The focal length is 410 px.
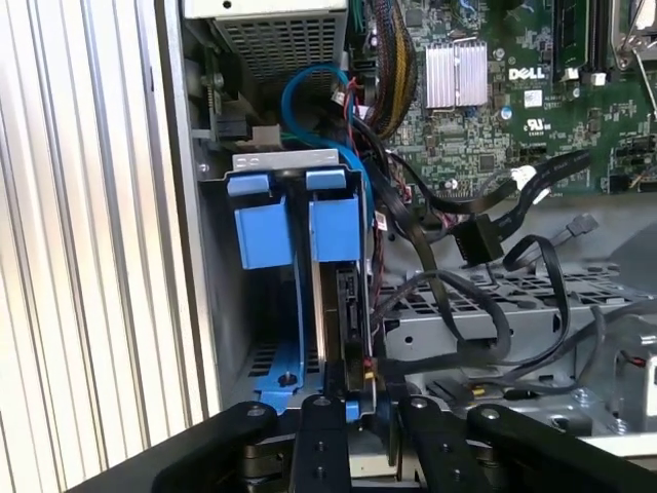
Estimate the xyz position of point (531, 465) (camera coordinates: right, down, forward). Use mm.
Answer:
(45, 48, 90)

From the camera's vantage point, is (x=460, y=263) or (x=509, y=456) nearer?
(x=509, y=456)

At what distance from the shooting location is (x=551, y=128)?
30.1 cm

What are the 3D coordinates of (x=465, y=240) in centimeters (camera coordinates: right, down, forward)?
(4.3, -0.3, 12.9)

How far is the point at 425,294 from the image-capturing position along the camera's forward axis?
27.5 centimetres

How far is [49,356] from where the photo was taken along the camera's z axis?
1.120 feet

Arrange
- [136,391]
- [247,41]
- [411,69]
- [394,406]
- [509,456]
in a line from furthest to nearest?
[136,391] > [411,69] > [247,41] > [394,406] > [509,456]

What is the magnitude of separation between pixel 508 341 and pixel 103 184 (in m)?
0.317

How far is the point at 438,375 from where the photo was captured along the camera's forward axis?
9.27 inches

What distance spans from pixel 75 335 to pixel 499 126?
38.0 cm

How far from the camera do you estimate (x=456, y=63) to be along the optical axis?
0.287 metres

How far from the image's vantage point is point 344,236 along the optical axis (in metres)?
0.174

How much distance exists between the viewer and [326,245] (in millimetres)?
174

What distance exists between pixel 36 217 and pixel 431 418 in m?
0.350

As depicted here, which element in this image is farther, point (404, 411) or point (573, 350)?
point (573, 350)

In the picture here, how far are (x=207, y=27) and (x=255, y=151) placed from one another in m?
0.072

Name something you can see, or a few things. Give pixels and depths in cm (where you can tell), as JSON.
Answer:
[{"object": "disk", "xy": [344, 298], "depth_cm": 18.3}, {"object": "small black wire connector", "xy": [359, 373]}]

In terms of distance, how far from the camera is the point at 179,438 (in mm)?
96
